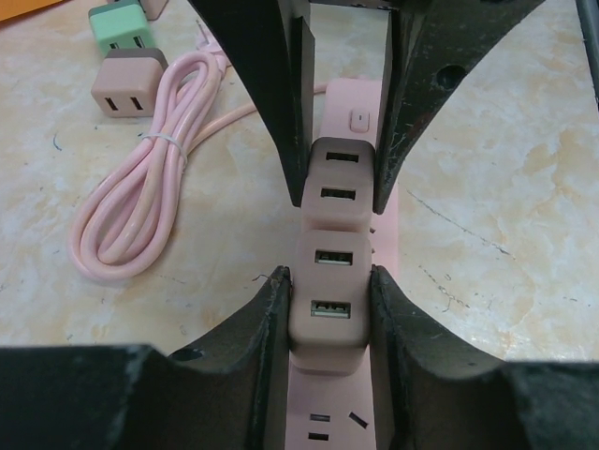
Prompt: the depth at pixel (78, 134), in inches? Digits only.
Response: 11.6

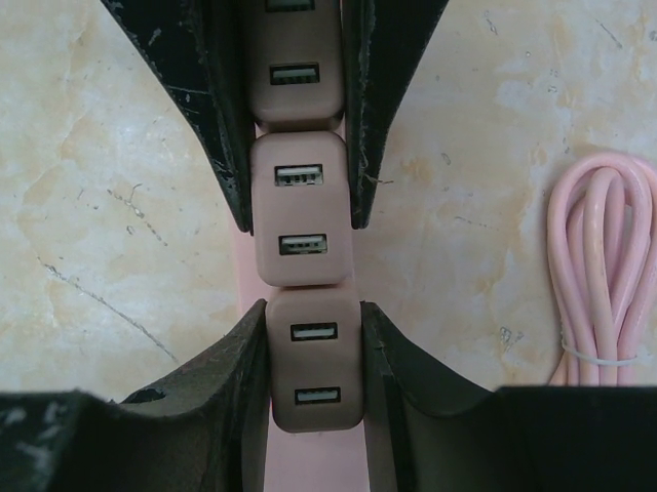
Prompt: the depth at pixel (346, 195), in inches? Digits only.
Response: 4.6

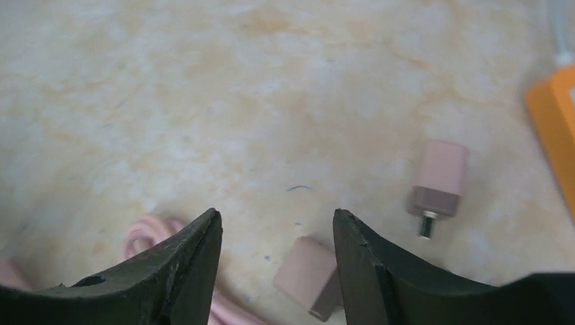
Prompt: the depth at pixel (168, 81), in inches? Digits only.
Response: 12.2

